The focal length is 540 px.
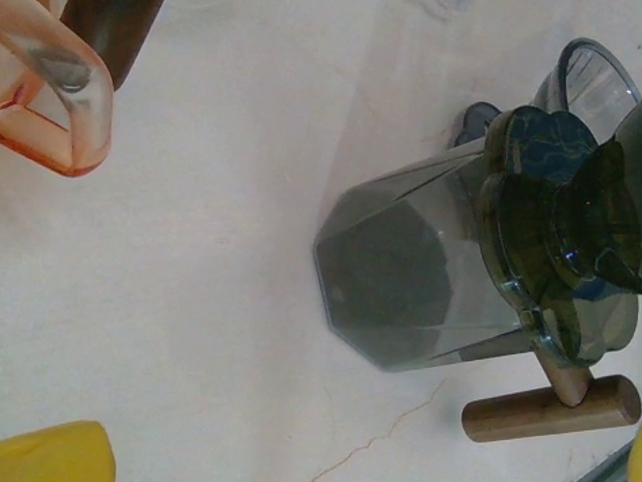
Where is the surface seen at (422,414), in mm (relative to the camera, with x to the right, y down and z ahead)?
(50, 85, 256)

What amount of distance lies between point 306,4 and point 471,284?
17.9 cm

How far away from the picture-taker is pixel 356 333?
9.05 inches

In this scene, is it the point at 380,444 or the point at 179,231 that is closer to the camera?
the point at 179,231

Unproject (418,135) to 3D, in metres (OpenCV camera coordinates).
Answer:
(0.056, -0.061, 0.303)

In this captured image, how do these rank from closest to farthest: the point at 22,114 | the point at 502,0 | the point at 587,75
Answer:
the point at 22,114 < the point at 587,75 < the point at 502,0

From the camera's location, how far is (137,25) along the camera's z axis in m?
0.157

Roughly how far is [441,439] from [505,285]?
0.428ft

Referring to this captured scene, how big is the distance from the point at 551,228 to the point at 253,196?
0.399 feet

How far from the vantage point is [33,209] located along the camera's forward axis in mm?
181

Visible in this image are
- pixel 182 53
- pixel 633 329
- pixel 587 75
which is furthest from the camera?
pixel 587 75

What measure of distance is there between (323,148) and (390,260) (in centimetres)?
8.0

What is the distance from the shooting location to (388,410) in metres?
0.245

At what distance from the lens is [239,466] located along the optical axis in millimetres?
199

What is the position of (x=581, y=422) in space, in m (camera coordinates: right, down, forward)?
(0.105, 0.074, 0.206)

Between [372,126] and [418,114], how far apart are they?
40 mm

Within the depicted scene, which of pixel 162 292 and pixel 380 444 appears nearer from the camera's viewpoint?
pixel 162 292

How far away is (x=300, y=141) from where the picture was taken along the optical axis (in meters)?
0.253

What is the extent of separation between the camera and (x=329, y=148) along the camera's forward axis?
0.262 metres

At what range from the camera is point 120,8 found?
150 millimetres

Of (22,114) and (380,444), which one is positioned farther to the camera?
(380,444)

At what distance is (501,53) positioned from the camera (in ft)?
1.240

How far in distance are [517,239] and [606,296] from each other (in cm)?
5.0
